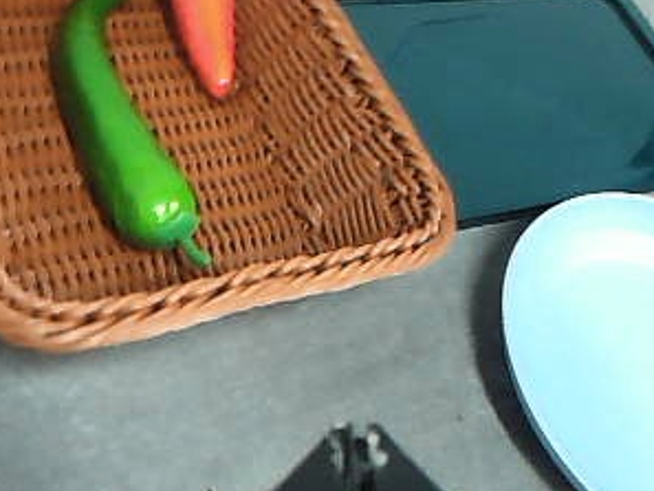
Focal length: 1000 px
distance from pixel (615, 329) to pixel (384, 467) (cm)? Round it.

38 cm.

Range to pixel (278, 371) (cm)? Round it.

40 cm.

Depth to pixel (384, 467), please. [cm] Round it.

11 cm.

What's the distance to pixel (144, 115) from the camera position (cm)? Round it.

44 cm.

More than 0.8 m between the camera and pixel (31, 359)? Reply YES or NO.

NO.

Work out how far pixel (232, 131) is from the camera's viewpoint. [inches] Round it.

18 in.

